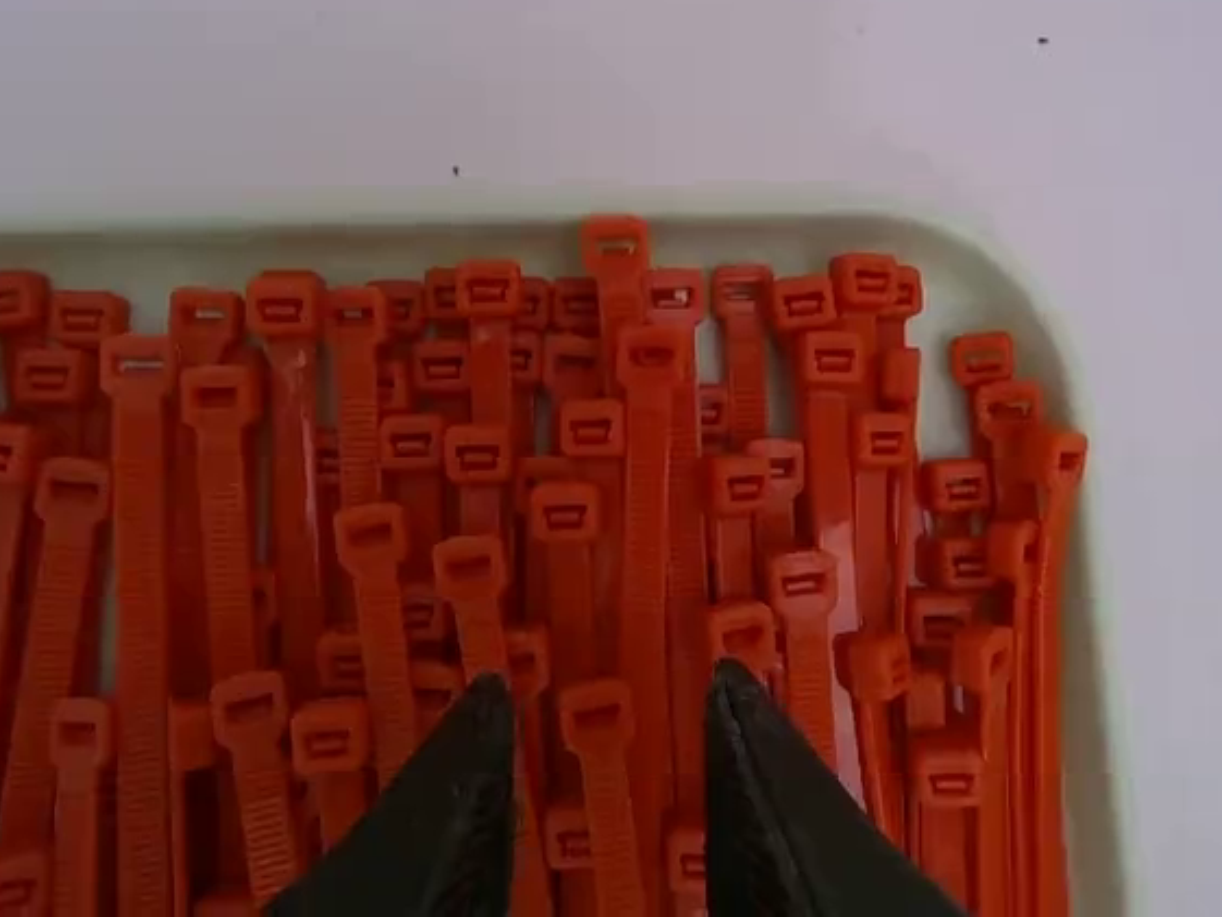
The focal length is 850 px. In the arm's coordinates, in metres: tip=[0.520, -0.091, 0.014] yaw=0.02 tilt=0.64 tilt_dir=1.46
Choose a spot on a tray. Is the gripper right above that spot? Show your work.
Tray: at (983, 264)
Spot straight below the gripper: (599, 686)
Gap right in the picture: about 0.063 m
Gap up in the picture: about 0.063 m
Picture right, in the arm's axes = (cos(yaw), sin(yaw)) = (cos(0.02), sin(0.02)) = (1.000, 0.020)
Picture up, in the arm's axes = (-sin(yaw), cos(yaw)) = (-0.020, 1.000)
Move = gap right * picture right + gap up * picture up = 0.063 * (1.000, 0.020) + 0.063 * (-0.020, 1.000) = (0.062, 0.064) m
Goal = tip + move = (0.520, -0.091) + (0.062, 0.064) = (0.582, -0.027) m
Length of the move = sqrt(0.062^2 + 0.064^2) = 0.089 m
Lined up (within 0.02 m)? 0.089 >= 0.02, so no
